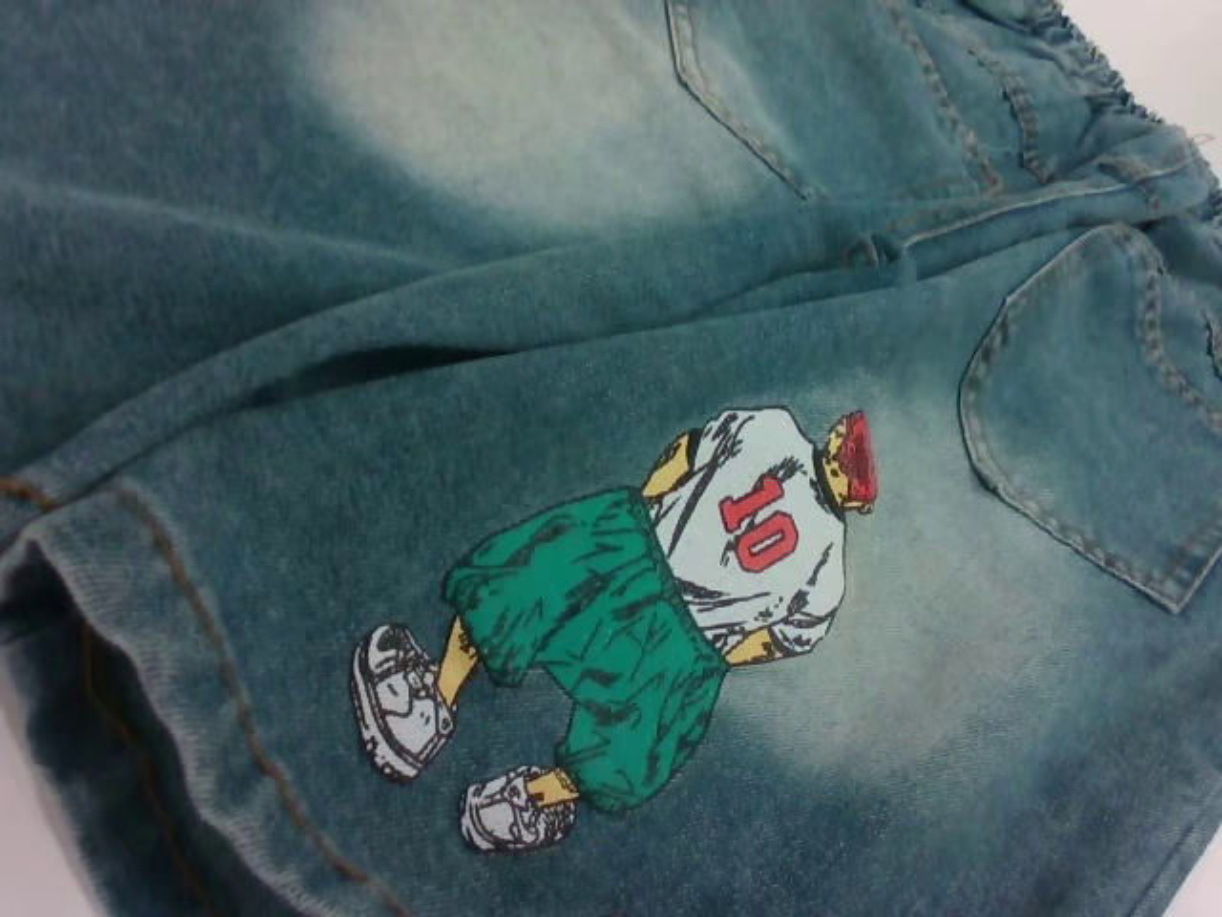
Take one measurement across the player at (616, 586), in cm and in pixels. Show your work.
Actual span ≈ 5.6 cm
Edge pixels: (571, 501), (699, 740)
Span in pixels = √((699 - 571)² + (740 - 501)²) = 271 px
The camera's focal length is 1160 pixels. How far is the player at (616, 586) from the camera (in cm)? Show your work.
Distance = focal length × actual span / span in pixels = 1160 × 5.6 / 271 = 24.0 cm
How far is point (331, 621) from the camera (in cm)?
20.1
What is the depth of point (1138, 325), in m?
0.425
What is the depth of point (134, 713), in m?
0.182
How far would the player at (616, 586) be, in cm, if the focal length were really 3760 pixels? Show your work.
Distance = focal length × actual span / span in pixels = 3760 × 5.6 / 271 = 77.7 cm
